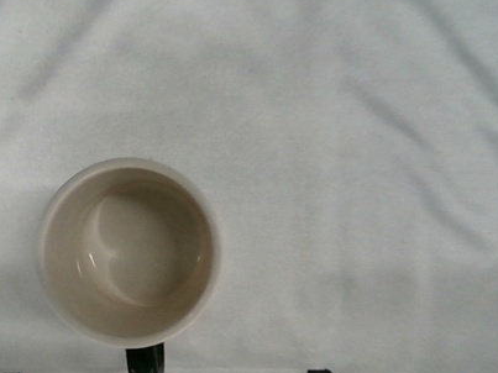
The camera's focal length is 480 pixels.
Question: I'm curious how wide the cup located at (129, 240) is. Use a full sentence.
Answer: The span of the cup located at (129, 240) from edge to edge is 0.110 metres.

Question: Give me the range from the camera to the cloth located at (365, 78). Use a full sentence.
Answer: The z-distance from the camera to the cloth located at (365, 78) is 0.329 metres.

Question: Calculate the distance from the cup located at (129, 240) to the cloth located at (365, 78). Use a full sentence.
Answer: Measured in 3D, the distance from the cup located at (129, 240) to the cloth located at (365, 78) is 0.196 metres.

